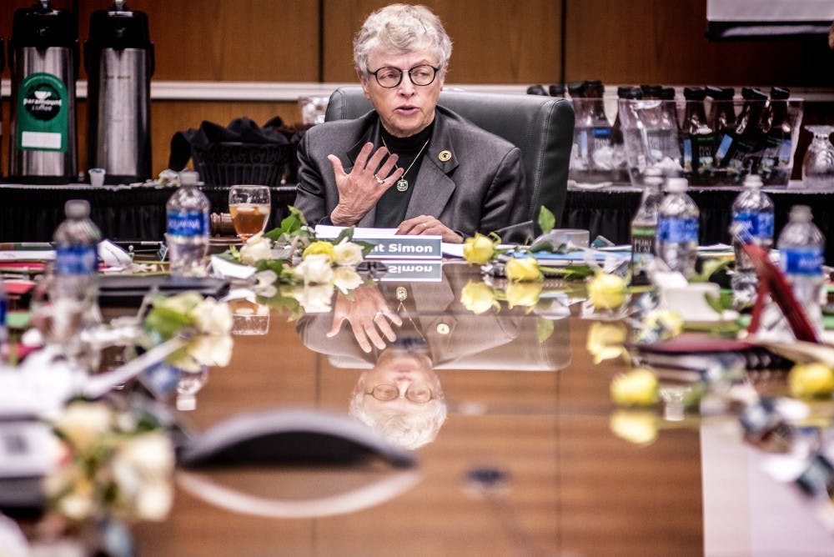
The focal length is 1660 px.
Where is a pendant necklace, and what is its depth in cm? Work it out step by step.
Position in the image: (402, 178)
Opposite edges: (399, 191), (429, 137)
Size in pixels = √((429 − 399)² + (191 − 137)²) = 62 px
Physical size ≈ 14.2 cm
Distance from the camera = focal length × physical size ÷ size in pixels = 1660 × 14.2 ÷ 62 = 380.2 cm
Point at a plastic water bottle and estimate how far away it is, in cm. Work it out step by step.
Position in the image: (74, 273)
Opposite edges: (69, 339), (81, 199)
Size in pixels = √((81 − 69)² + (339 − 199)²) = 141 px
Physical size ≈ 20.3 cm
Distance from the camera = focal length × physical size ÷ size in pixels = 1660 × 20.3 ÷ 141 = 239.0 cm
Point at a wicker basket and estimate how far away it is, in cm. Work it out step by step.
Position in the image: (241, 163)
Opposite edges: (194, 163), (285, 163)
Size in pixels = 285 − 194 = 91 px
Physical size ≈ 24.1 cm
Distance from the camera = focal length × physical size ÷ size in pixels = 1660 × 24.1 ÷ 91 = 439.6 cm
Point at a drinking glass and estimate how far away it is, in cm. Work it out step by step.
Position in the image: (248, 209)
Opposite edges: (247, 239), (250, 186)
Size in pixels = √((250 − 247)² + (239 − 186)²) = 53 px
Physical size ≈ 10.8 cm
Distance from the camera = focal length × physical size ÷ size in pixels = 1660 × 10.8 ÷ 53 = 338.3 cm
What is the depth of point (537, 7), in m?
5.523
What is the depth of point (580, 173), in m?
4.585
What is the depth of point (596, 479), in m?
1.912
